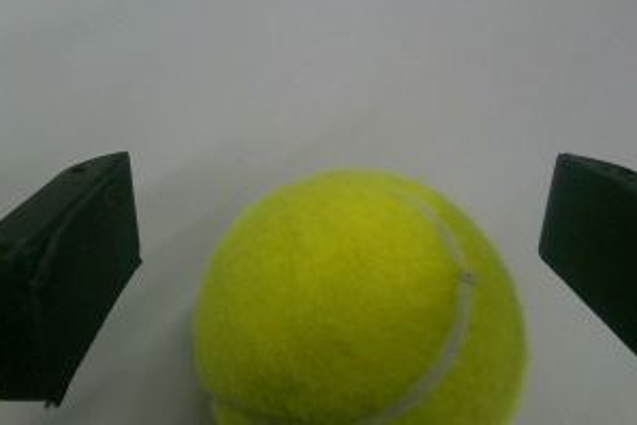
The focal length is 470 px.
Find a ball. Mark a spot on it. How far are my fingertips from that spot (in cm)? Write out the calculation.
Where the fingertips would meet: at (332, 177), depth: about 11.2 cm
Ball: at (360, 304), depth: about 7.0 cm
Forward = object depth - fingertip depth = 7.0 - 11.2 = -4.2 cm
Right of the fingertips: about 0.1 cm
Down from the fingertips: about 1.8 cm
Distance = sqrt(forward^2 + right^2 + down^2) = sqrt((-4.2)^2 + 0.1^2 + 1.8^2) = 4.6 cm
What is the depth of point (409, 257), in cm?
7.4
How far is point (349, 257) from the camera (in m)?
0.073
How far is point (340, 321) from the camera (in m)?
0.069
